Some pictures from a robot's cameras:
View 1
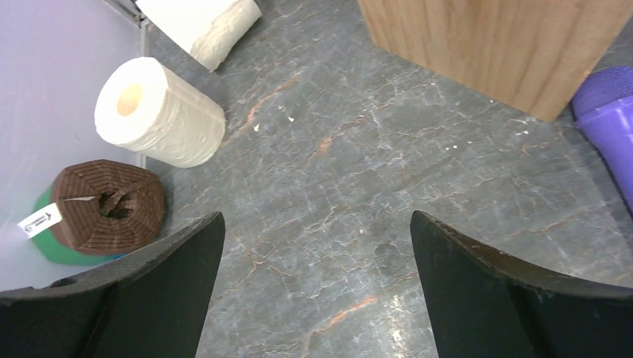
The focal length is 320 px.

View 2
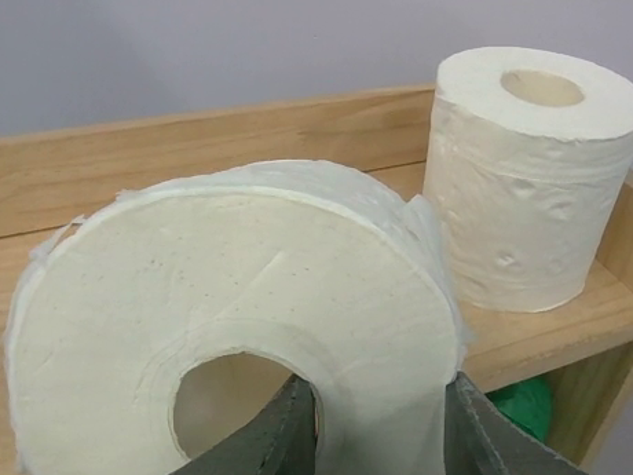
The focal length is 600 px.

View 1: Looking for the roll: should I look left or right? left
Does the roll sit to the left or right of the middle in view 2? right
